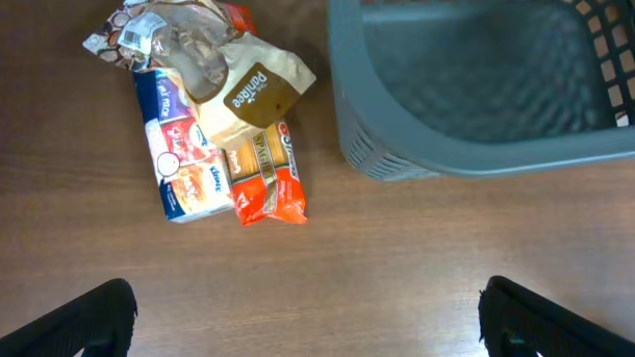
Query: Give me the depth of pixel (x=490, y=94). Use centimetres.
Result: That's 44.5 cm.
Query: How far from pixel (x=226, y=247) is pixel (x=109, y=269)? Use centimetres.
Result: roughly 13.8 cm
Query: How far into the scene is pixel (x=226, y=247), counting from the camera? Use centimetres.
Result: It's roughly 41.2 cm from the lens.
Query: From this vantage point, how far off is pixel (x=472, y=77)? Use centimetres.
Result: Close to 44.8 cm.
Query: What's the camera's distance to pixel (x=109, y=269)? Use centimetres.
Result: 39.8 cm, roughly.
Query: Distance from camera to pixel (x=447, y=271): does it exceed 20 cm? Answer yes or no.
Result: Yes
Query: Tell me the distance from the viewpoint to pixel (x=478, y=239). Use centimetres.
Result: 43.5 cm or so.
